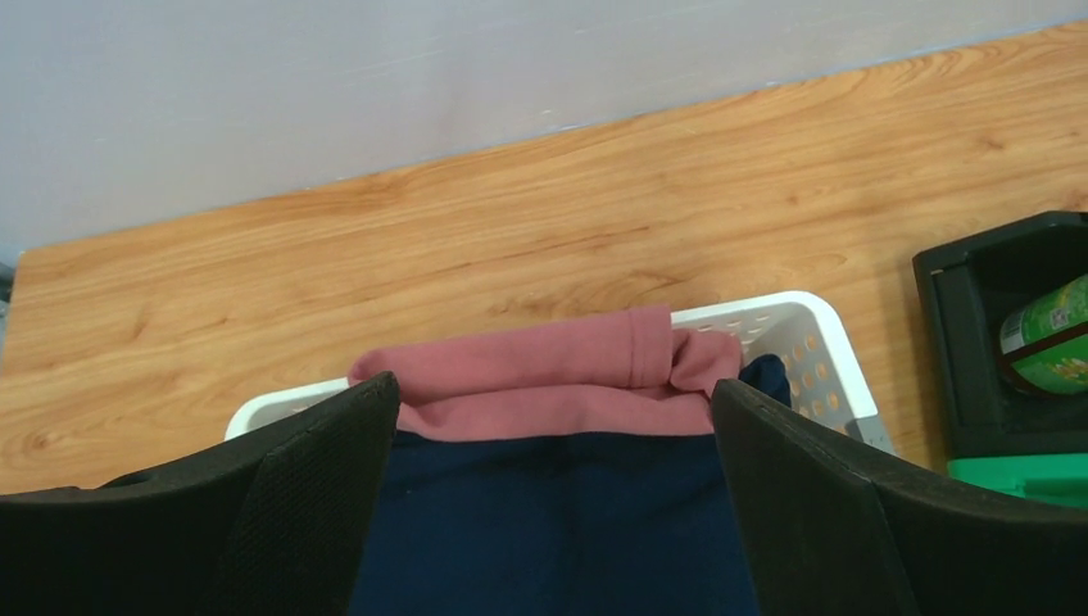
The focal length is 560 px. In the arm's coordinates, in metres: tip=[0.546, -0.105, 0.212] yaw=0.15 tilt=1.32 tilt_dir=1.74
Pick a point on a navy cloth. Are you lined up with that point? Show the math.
Navy cloth: at (576, 525)
Where the gripper would land if it went straight down: (575, 465)
Offset right in the picture ≈ 0.000 m
Offset up in the picture ≈ -0.025 m
Picture right, in the arm's axes = (cos(yaw), sin(yaw)) = (cos(0.15), sin(0.15)) = (0.989, 0.149)
Picture up, in the arm's axes = (-sin(yaw), cos(yaw)) = (-0.149, 0.989)
Move = offset right · picture right + offset up · picture up = 0.000 · (0.989, 0.149) + (-0.025) · (-0.149, 0.989) = (0.004, -0.025) m
Goal = tip + move = (0.546, -0.105) + (0.004, -0.025) = (0.550, -0.130) m
Distance to move = √(0.004² + (-0.025)²) = 0.025 m
Lined up (within 0.02 m)? 0.025 ≥ 0.02, so no
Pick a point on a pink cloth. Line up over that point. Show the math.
Pink cloth: at (610, 372)
Where the gripper would land if it went straight down: (575, 465)
Offset right in the picture ≈ 0.017 m
Offset up in the picture ≈ 0.039 m
Picture right, in the arm's axes = (cos(yaw), sin(yaw)) = (cos(0.15), sin(0.15)) = (0.989, 0.149)
Picture up, in the arm's axes = (-sin(yaw), cos(yaw)) = (-0.149, 0.989)
Move = offset right · picture right + offset up · picture up = 0.017 · (0.989, 0.149) + 0.039 · (-0.149, 0.989) = (0.011, 0.041) m
Goal = tip + move = (0.546, -0.105) + (0.011, 0.041) = (0.557, -0.064) m
Distance to move = √(0.011² + 0.041²) = 0.042 m
Lined up before moving (within 0.02 m)? 0.042 ≥ 0.02, so no
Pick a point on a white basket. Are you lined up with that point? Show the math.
White basket: at (783, 324)
Where the gripper would land if it went straight down: (575, 465)
Offset right in the picture ≈ 0.105 m
Offset up in the picture ≈ 0.069 m
Picture right, in the arm's axes = (cos(yaw), sin(yaw)) = (cos(0.15), sin(0.15)) = (0.989, 0.149)
Picture up, in the arm's axes = (-sin(yaw), cos(yaw)) = (-0.149, 0.989)
Move = offset right · picture right + offset up · picture up = 0.105 · (0.989, 0.149) + 0.069 · (-0.149, 0.989) = (0.094, 0.084) m
Goal = tip + move = (0.546, -0.105) + (0.094, 0.084) = (0.640, -0.021) m
Distance to move = √(0.094² + 0.084²) = 0.126 m
Lined up (within 0.02 m)? 0.126 ≥ 0.02, so no
